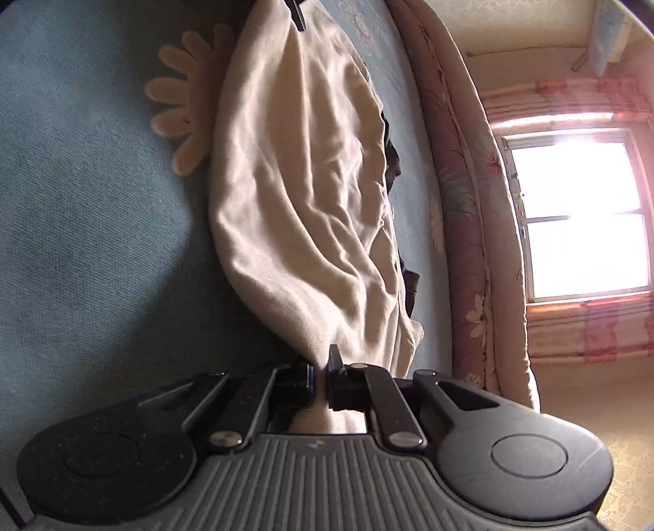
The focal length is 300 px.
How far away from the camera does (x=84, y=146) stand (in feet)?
0.300

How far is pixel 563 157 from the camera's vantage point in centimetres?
174.9

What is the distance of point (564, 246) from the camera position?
1801 millimetres

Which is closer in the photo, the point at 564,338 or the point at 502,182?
the point at 502,182

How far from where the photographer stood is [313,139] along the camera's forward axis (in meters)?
0.202

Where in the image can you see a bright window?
(580, 216)

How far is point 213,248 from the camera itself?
0.153 meters

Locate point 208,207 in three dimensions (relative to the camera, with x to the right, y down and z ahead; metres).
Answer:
(-0.056, -0.039, 0.151)

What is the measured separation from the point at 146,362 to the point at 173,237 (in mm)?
59

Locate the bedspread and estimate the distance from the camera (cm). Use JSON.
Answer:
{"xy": [81, 204], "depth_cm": 9.2}

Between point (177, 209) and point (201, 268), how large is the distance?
3.2 centimetres

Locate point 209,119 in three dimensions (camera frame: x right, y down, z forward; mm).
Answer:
(-62, -94, 152)

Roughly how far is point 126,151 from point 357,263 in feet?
0.535

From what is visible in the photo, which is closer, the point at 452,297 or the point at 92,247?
the point at 92,247

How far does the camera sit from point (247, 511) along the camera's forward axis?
3.9 cm

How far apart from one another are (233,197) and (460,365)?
2.602 ft

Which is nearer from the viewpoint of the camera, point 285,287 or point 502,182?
point 285,287

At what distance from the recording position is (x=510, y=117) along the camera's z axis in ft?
5.755

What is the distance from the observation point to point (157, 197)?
4.94 inches
